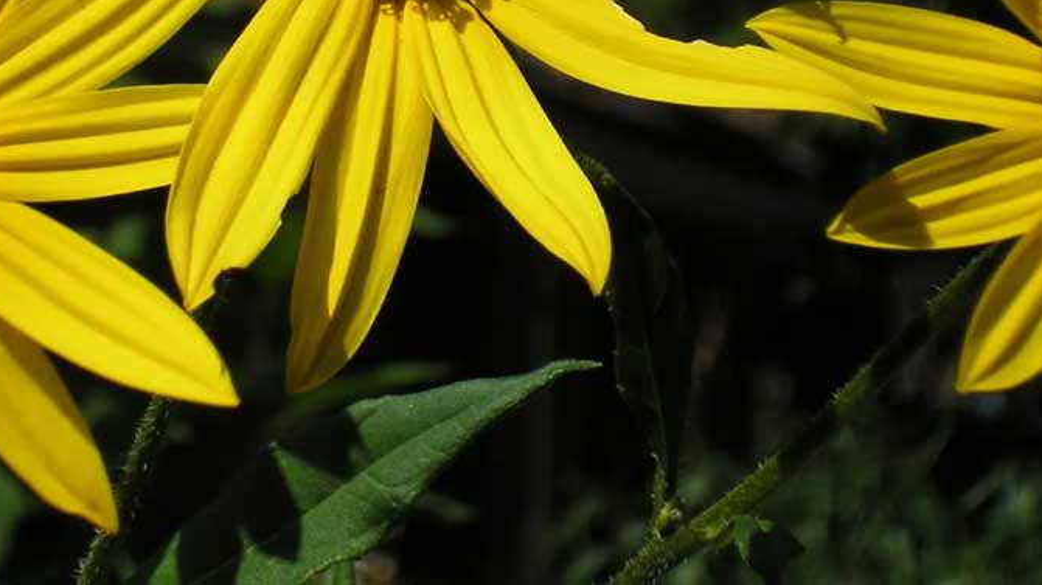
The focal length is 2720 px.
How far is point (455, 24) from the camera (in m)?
0.24
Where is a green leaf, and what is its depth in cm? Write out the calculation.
Location: (648, 329)
Opposite edges: (604, 168), (670, 497)
Size in pixels = √((670 - 604)² + (497 - 168)²) = 336 px
Actual size ≈ 3.1 cm
Distance = focal length × actual size / size in pixels = 2720 × 3.1 / 336 = 25.1 cm
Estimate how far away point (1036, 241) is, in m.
0.23
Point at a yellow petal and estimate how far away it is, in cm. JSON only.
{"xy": [635, 51], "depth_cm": 23.3}
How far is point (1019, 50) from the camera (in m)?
0.23
